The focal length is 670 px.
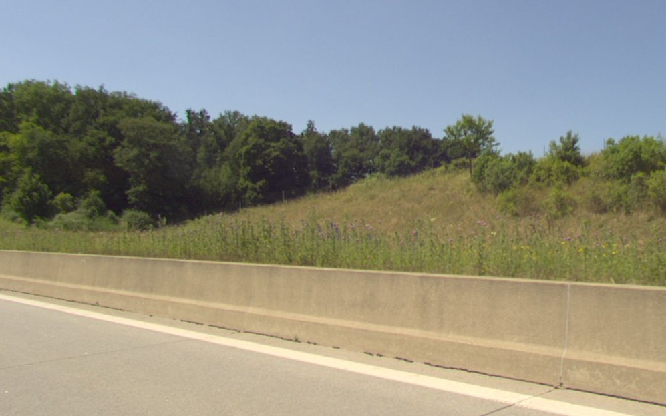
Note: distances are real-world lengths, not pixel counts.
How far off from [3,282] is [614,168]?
3173cm

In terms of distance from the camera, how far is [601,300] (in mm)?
5602

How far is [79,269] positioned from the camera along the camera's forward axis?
14281 millimetres

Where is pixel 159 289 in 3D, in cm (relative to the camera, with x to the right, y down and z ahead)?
(-284, 133, 1164)

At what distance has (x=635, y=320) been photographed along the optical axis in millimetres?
5304

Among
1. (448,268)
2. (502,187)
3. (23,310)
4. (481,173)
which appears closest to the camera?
(448,268)

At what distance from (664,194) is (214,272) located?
1123 inches

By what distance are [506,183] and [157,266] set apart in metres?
34.2

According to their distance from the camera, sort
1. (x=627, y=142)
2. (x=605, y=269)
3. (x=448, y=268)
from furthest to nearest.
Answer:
1. (x=627, y=142)
2. (x=448, y=268)
3. (x=605, y=269)

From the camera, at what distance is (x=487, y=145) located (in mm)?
47797

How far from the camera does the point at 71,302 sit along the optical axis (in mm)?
14212

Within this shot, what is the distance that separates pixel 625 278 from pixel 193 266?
6840mm

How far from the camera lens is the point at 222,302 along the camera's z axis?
10.1 meters

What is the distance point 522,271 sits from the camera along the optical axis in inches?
284

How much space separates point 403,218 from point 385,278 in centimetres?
3993

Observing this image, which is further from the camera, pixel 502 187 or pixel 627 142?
pixel 502 187

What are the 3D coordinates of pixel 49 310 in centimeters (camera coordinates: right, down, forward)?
(-508, 182, 1305)

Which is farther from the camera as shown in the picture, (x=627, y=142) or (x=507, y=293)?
(x=627, y=142)

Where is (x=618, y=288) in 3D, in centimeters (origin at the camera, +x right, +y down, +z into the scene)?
(248, 68, 550)

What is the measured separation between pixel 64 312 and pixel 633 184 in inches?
1227

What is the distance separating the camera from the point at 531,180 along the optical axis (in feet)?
139

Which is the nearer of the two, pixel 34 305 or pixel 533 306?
pixel 533 306

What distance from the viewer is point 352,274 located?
815 centimetres
